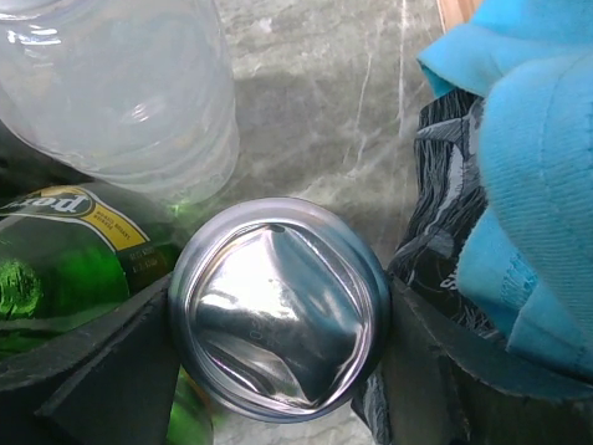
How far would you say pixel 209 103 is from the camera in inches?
5.10

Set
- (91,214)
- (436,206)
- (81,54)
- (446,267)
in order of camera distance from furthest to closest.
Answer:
(436,206) > (446,267) > (91,214) > (81,54)

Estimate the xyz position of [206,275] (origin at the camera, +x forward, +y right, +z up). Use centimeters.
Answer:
(11.7, -2.1, -1.3)

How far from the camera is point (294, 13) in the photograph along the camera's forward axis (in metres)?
0.272

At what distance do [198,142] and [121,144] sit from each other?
29 mm

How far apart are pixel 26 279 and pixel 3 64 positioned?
0.151 ft

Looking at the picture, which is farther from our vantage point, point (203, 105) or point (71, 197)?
point (71, 197)

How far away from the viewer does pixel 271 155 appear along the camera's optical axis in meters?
0.267

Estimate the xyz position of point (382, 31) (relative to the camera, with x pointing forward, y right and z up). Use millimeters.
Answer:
(276, 48, 108)

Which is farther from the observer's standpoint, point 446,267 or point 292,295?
point 446,267

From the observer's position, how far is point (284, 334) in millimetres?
115

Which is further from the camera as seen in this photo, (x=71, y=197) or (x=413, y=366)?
(x=71, y=197)

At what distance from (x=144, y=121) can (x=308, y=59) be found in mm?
174

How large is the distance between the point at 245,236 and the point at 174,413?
4.25 inches

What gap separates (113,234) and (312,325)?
69 mm

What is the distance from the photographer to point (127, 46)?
0.098m

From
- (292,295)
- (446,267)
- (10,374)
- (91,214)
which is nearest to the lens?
(10,374)

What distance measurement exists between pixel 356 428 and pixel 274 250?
18.6 centimetres

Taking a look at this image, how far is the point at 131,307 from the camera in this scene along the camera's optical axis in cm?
11.4

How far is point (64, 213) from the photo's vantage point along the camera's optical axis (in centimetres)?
13.5

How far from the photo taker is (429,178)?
0.228 metres

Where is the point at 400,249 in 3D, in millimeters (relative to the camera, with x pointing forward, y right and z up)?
(230, 49, -13)

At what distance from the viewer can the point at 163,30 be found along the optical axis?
0.331ft
